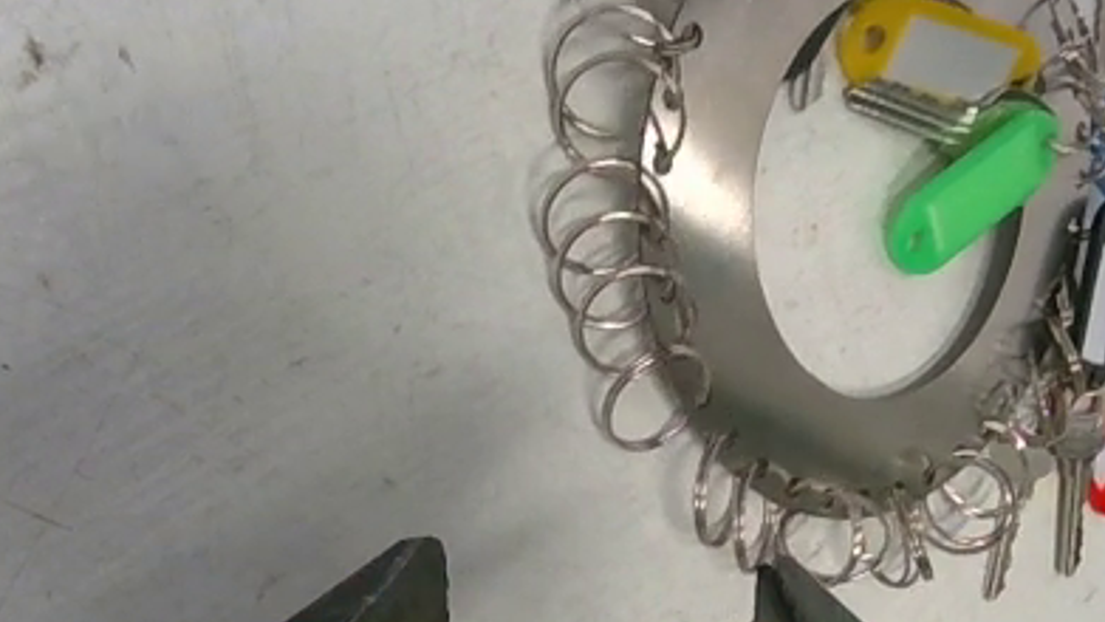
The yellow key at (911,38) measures 2cm across.
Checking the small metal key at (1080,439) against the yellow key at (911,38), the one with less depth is the yellow key.
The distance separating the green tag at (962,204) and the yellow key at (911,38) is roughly 4cm.
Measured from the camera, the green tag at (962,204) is 25cm away.
